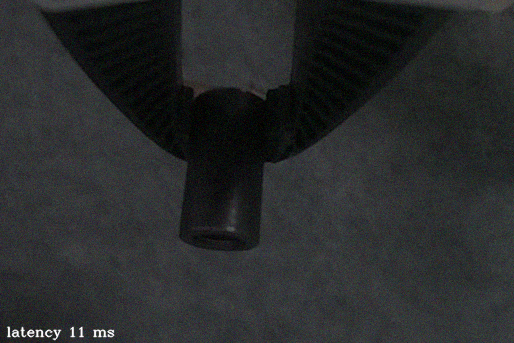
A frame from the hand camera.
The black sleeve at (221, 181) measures 0.019 m across.
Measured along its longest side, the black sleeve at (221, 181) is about 0.043 m.
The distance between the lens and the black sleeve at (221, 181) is 0.117 m.
